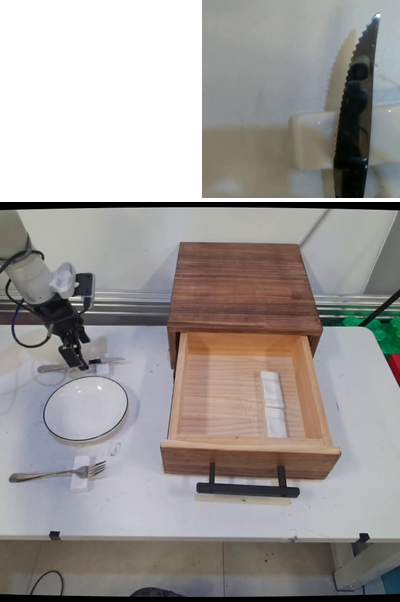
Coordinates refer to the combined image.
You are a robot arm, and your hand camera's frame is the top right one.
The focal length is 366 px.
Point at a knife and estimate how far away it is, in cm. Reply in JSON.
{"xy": [351, 157], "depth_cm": 19.4}
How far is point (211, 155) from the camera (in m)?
0.227
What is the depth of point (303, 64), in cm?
21.6
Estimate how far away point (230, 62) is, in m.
0.221
